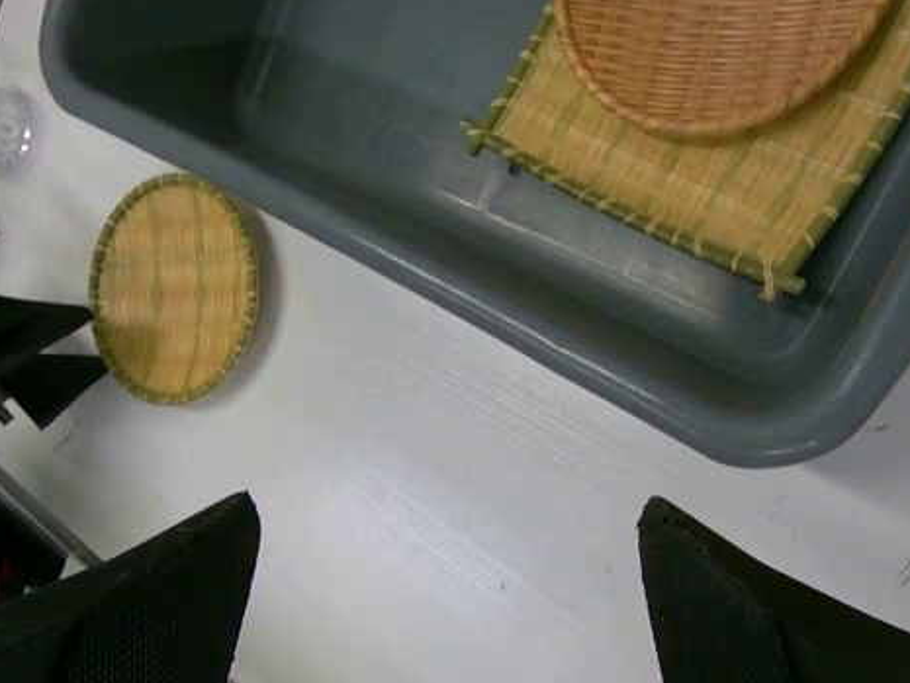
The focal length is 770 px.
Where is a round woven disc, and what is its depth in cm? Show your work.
Pixel: (691, 40)
Opposite edges: (562, 41), (864, 41)
Size in pixels = 864 - 562 = 302 px
True size ≈ 15.6 cm
Depth = focal length * true size / size in pixels = 770 * 15.6 / 302 = 39.8 cm
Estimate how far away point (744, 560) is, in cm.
10.9
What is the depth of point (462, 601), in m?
0.51
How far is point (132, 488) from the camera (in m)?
0.64
